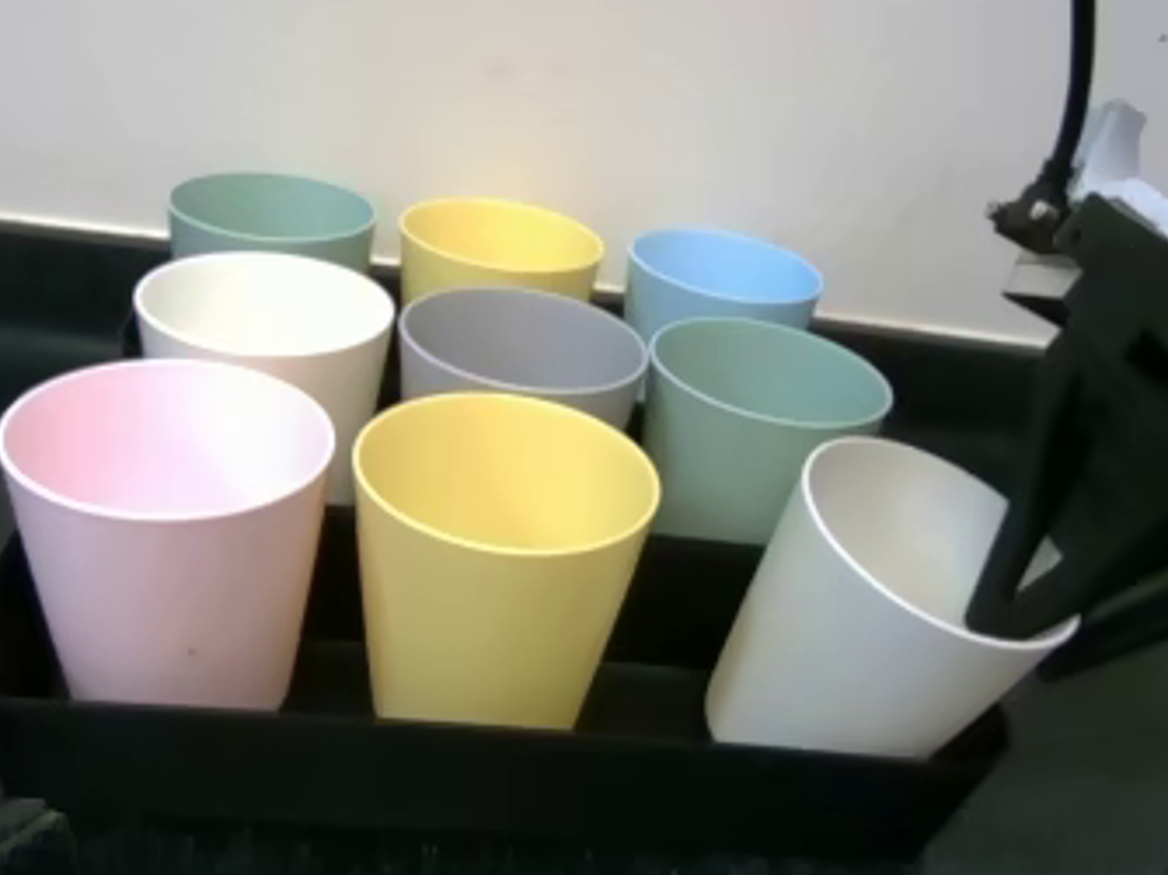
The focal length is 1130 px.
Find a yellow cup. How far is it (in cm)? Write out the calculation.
Location: (503, 489)
Endpoints: (505, 395), (505, 723)
Apparent size = 723 - 395 = 328 px
Physical size ~ 8.4 cm
Depth = focal length * physical size / apparent size = 1130 * 8.4 / 328 = 28.9 cm
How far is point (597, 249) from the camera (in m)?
0.429
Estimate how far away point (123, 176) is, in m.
0.457
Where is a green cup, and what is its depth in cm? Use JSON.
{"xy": [793, 371], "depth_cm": 37.5}
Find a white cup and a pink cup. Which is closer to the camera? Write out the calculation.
White cup: at (852, 671), depth ~ 26.1 cm
Pink cup: at (165, 454), depth ~ 29.2 cm
Comparison: 26.1 < 29.2
Closer to the camera: white cup
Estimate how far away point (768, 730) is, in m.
0.285
